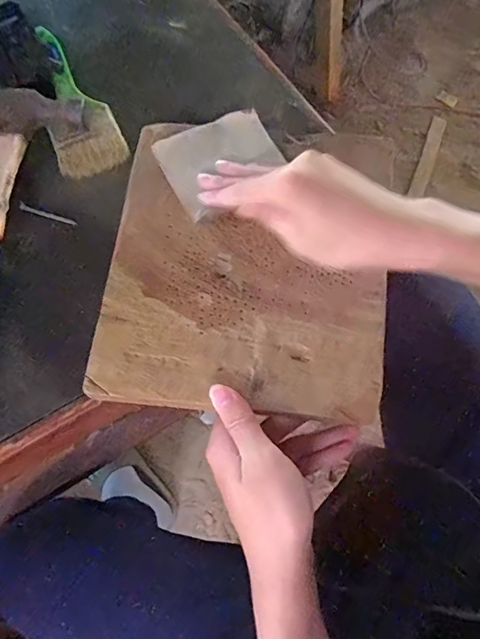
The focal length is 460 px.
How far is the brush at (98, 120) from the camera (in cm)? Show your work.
Edges: (42, 27), (93, 176)
Physical size across the view ≈ 15.5 cm
Apparent size = √((93 − 42)² + (176 − 27)²) = 157 px
Depth = focal length × physical size ÷ apparent size = 460 × 15.5 ÷ 157 = 45.4 cm
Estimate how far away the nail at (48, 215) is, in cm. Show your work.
Edges: (19, 205), (77, 225)
Physical size across the view ≈ 5.4 cm
Apparent size = √((77 − 19)² + (225 − 205)²) = 61 px
Depth = focal length × physical size ÷ apparent size = 460 × 5.4 ÷ 61 = 40.7 cm
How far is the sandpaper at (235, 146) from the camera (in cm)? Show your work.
Edges: (171, 188), (265, 128)
Physical size across the view ≈ 9.7 cm
Apparent size = √((265 − 171)² + (188 − 128)²) = 112 px
Depth = focal length × physical size ÷ apparent size = 460 × 9.7 ÷ 112 = 39.8 cm
